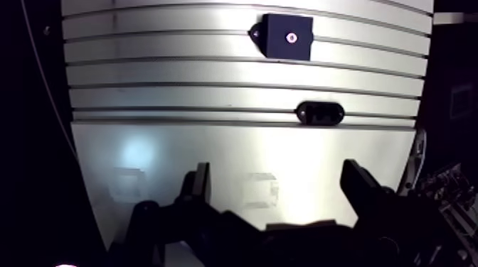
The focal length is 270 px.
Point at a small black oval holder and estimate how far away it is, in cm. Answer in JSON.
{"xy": [321, 112], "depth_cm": 51.6}
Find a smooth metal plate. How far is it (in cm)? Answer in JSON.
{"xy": [178, 153], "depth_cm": 55.8}
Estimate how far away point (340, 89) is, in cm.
52.1
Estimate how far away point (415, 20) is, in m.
0.448
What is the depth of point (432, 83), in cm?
144.8
